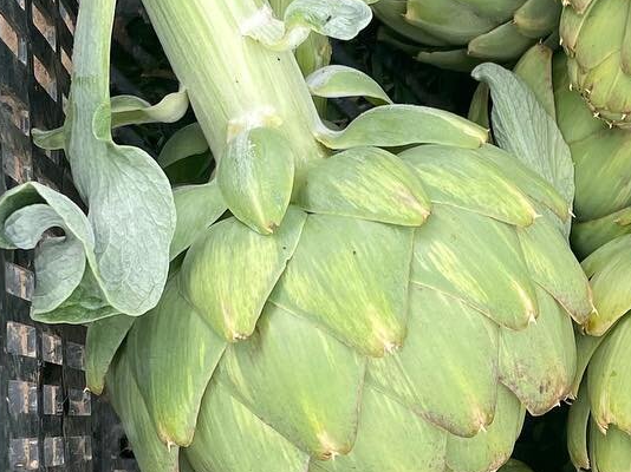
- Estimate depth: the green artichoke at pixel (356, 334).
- 55.7 cm.
